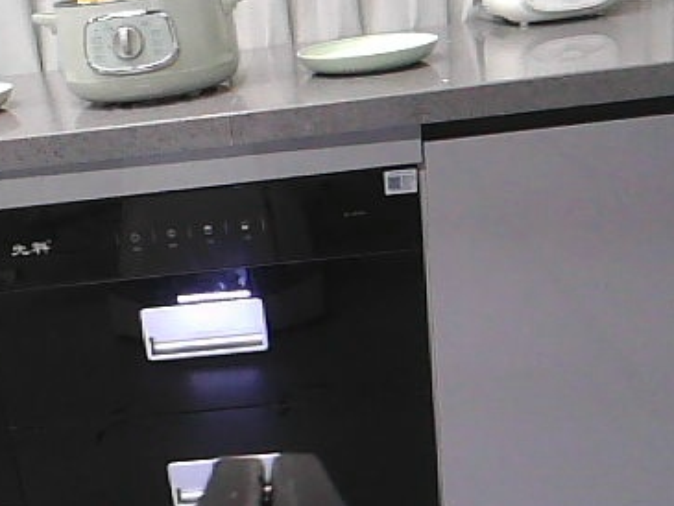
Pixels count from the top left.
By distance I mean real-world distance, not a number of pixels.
Work out how far the point at <656, 95> is from the point at <279, 211>. Use a full sentence. Answer: The vector from the point at <656, 95> to the point at <279, 211> has a length of 46 centimetres.
distance from camera to the point at <54, 455>? Use a full sentence. Answer: The point at <54, 455> lies at roughly 126 centimetres from the camera.
Compared with the point at <656, 95>, is the point at <87, 104> closer to the camera? Answer: Nope
Measure the point at <6, 407> to the point at <372, 357>, straight line. Use a full sentence. Answer: The 3D distance between the point at <6, 407> and the point at <372, 357> comes to 51 centimetres.
